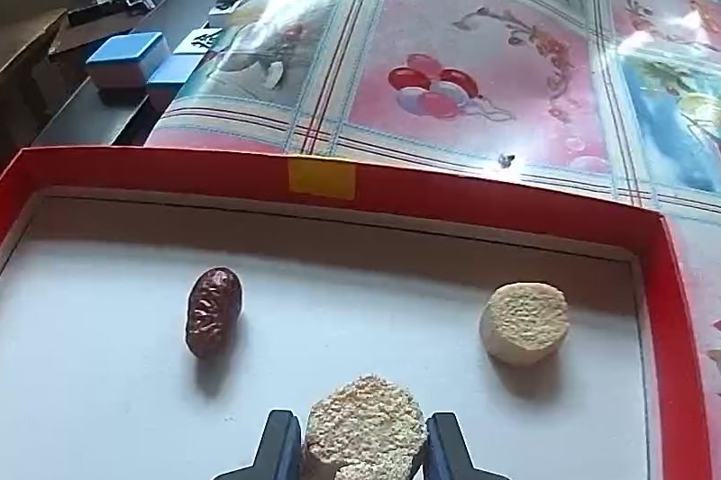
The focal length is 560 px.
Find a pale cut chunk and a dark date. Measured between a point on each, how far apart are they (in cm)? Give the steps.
Pale cut chunk: at (524, 318), depth ≈ 16.9 cm
Dark date: at (213, 306), depth ≈ 17.0 cm
Gap across the image ≈ 9.8 cm
Depth gap = 17.0 - 16.9 = 0.1 cm
Total distance = √(gap across the image² + depth gap²) = √(9.8² + 0.1²) = 9.8 cm
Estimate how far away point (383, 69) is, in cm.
25.6
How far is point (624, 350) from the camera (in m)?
0.178
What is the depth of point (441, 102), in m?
0.256
